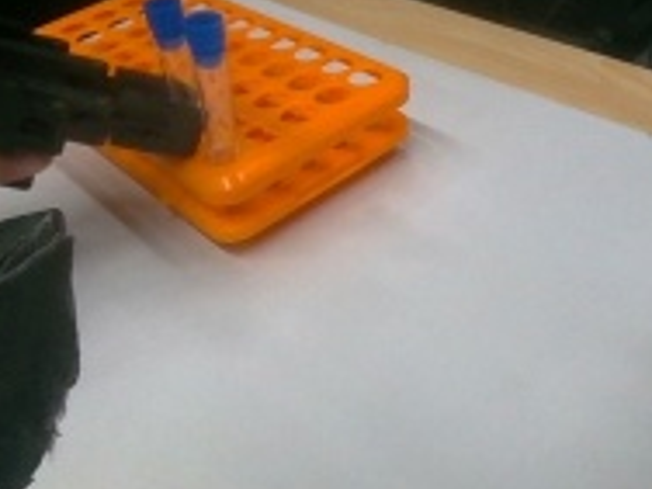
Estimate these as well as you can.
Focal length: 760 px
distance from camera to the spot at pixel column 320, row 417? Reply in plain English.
Roughly 11.3 inches.
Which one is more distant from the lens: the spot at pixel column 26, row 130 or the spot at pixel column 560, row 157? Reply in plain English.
The spot at pixel column 560, row 157 is further.
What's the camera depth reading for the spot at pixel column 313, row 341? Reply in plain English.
Roughly 12.5 inches.
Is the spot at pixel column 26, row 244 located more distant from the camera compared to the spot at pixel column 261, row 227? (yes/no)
No
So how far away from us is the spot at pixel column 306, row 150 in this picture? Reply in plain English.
It's roughly 13.7 inches from the lens.
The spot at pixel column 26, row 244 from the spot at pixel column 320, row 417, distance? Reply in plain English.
It comes to 8.6 inches.
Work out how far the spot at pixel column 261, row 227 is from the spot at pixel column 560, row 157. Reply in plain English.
It's about 6.3 inches.
